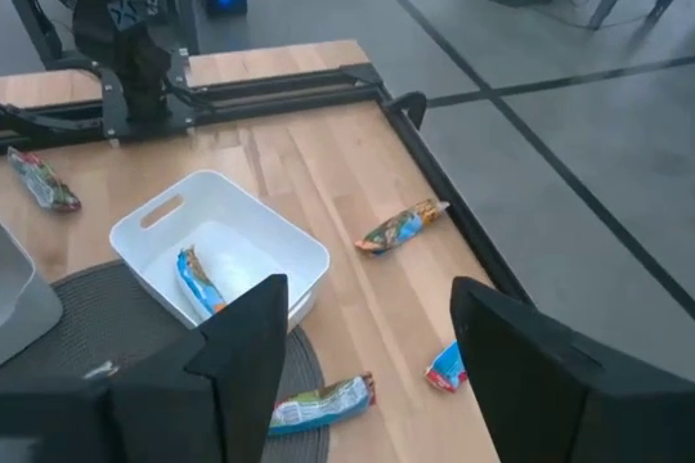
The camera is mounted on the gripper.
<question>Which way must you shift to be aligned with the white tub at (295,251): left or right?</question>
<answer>left</answer>
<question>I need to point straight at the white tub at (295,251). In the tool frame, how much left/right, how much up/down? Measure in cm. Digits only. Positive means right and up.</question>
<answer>-5.3, -12.9</answer>
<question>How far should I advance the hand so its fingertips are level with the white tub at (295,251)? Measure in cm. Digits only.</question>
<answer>32.7</answer>
